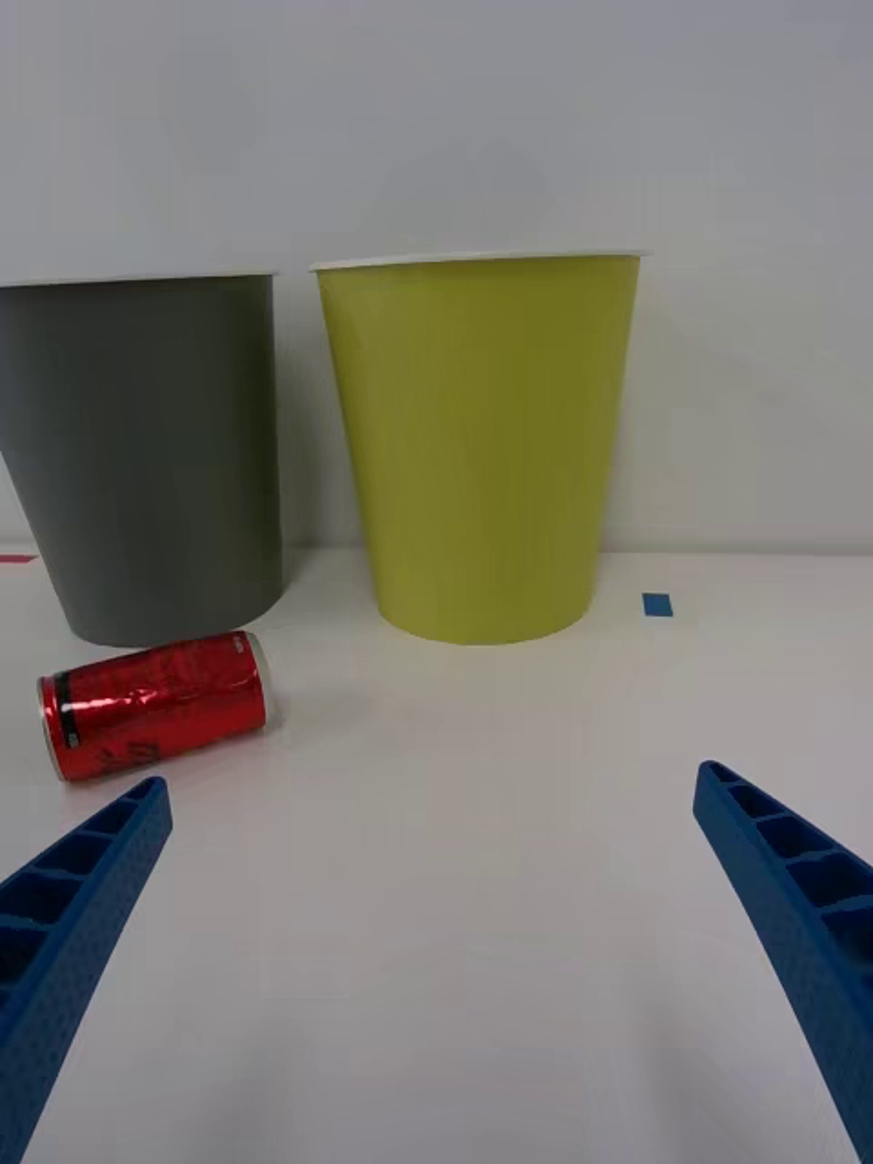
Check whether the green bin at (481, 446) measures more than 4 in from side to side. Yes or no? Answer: Yes.
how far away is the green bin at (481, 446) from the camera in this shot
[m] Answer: The green bin at (481, 446) sits about 0.40 m away.
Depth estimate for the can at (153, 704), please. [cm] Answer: 34 cm.
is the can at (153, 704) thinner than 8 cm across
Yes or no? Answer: Yes.
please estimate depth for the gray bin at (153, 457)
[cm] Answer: 42 cm or so.
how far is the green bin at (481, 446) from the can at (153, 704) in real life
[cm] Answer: Estimated: 22 cm.
